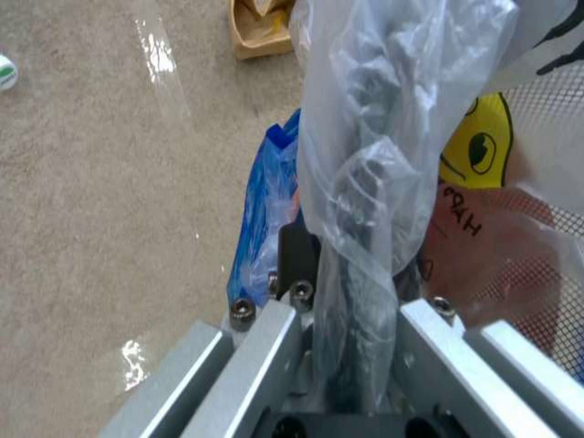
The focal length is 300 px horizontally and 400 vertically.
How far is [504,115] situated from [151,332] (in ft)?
1.35

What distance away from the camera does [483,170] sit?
183 mm

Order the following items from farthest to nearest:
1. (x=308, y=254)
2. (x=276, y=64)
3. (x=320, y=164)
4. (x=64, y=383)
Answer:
(x=276, y=64), (x=64, y=383), (x=308, y=254), (x=320, y=164)

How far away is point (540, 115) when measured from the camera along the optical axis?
16.2 centimetres

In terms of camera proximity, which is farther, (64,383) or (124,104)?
(124,104)

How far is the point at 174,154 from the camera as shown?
1.485ft

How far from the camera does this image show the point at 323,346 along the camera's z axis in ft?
0.29

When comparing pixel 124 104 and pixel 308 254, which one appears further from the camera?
pixel 124 104

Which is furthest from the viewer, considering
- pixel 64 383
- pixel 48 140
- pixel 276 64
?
pixel 276 64

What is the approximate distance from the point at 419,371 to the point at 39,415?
44.5 cm

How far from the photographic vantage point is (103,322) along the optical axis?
38.1cm

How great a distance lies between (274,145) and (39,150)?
419mm

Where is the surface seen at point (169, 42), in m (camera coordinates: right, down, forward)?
(-0.202, -0.218, 0.490)

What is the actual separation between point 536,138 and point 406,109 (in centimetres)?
14.0

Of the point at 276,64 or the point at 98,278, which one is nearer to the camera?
the point at 98,278

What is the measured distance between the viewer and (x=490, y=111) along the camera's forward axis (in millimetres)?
175

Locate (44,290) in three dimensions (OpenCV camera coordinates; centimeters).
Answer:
(-31.1, 6.8, 37.1)

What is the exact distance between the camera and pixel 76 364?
0.36 meters

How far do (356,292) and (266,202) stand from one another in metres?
0.08

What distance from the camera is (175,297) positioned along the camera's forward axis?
16.12 inches

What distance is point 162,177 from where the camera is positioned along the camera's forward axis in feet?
1.45

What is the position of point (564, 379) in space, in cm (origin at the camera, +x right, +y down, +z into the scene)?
(6.0, 2.7, 6.5)
